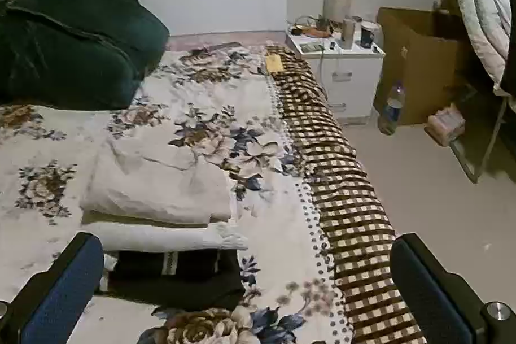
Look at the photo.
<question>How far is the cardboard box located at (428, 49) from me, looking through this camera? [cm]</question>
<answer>150.1 centimetres</answer>
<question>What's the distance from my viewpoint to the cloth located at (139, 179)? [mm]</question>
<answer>517 millimetres</answer>
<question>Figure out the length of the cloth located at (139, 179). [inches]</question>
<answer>8.7 inches</answer>
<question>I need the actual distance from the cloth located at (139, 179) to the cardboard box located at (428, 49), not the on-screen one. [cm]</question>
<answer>153.1 centimetres</answer>
